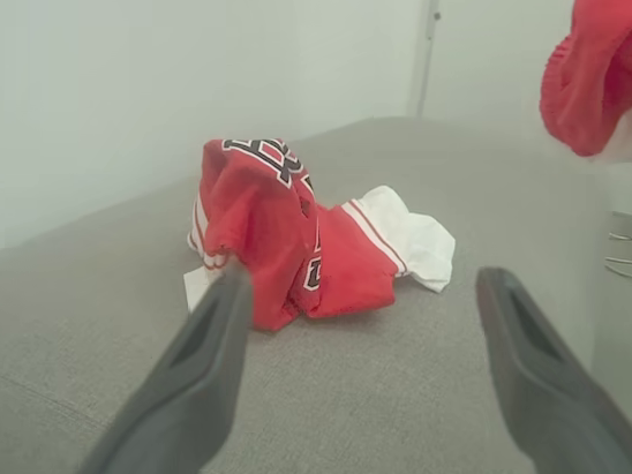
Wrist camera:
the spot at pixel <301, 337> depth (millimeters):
422
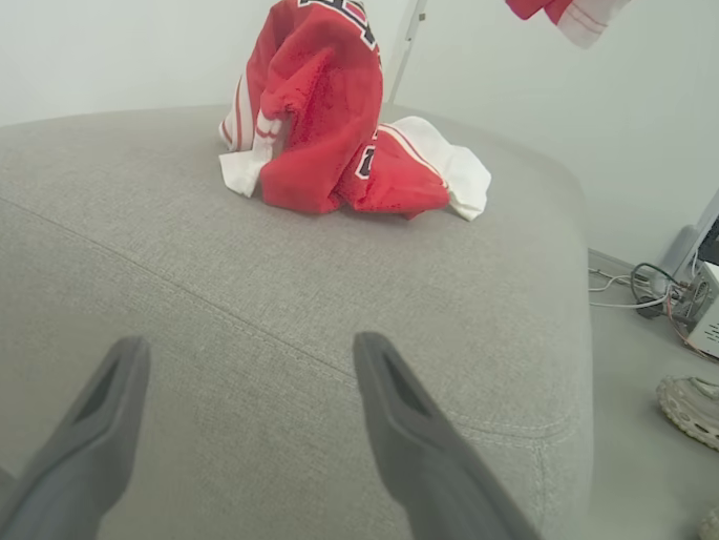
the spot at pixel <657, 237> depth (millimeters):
1527
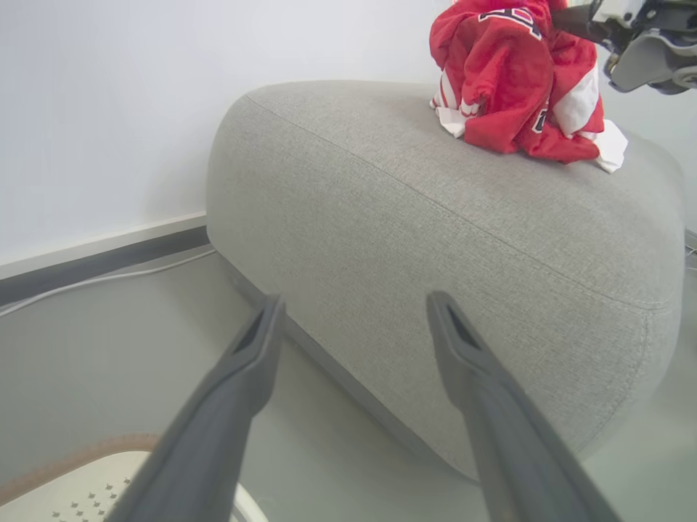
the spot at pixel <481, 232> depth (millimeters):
292
